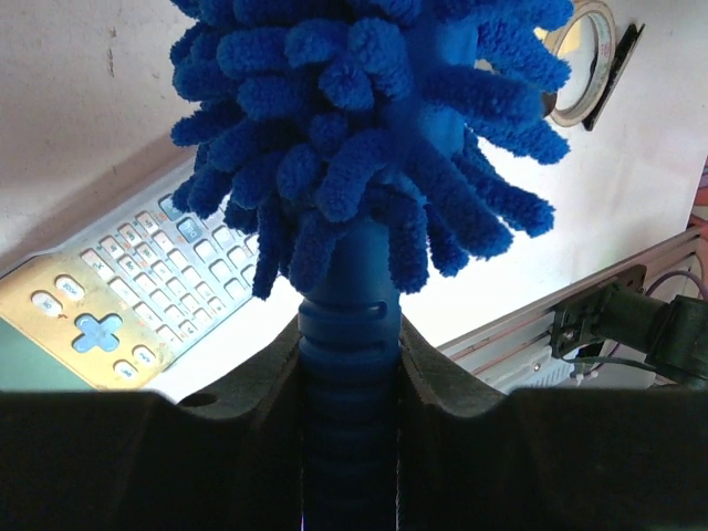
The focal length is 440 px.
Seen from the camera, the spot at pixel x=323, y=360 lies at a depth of 10.2 cm.
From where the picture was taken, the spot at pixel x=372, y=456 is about 10.4 cm away.
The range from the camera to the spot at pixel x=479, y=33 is 8.8 cm.
